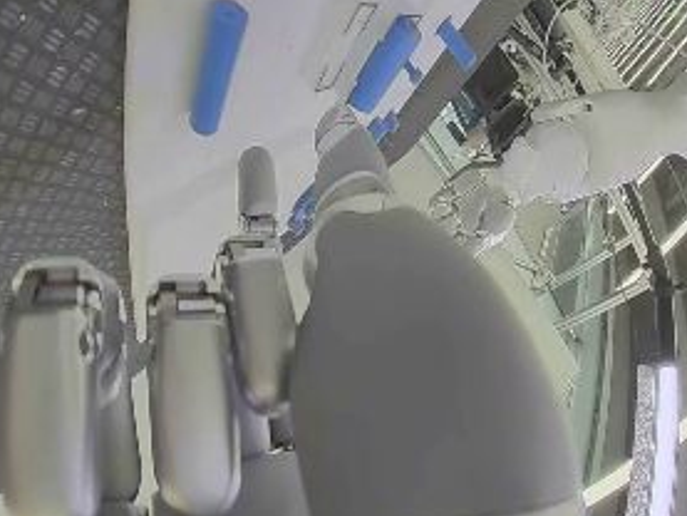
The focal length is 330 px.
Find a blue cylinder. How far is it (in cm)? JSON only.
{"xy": [224, 21], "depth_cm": 10.6}
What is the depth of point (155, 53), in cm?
10.8
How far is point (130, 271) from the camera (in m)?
0.214
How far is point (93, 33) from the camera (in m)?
0.085
